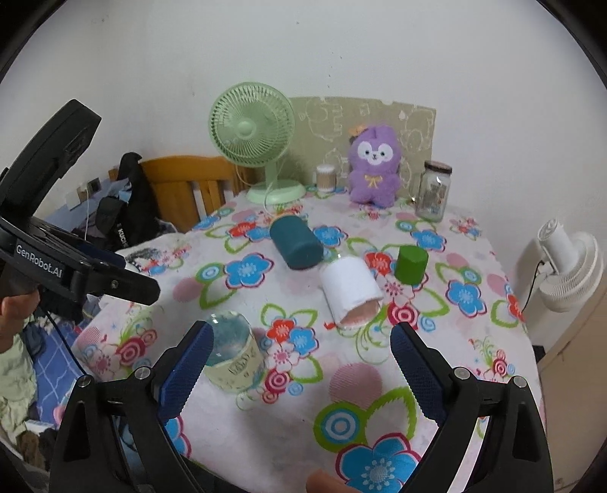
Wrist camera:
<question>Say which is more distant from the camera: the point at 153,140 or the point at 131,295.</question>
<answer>The farther one is the point at 153,140.</answer>
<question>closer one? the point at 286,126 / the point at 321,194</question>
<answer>The point at 286,126, it seems.</answer>
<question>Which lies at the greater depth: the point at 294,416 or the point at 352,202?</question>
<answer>The point at 352,202 lies farther out.</answer>
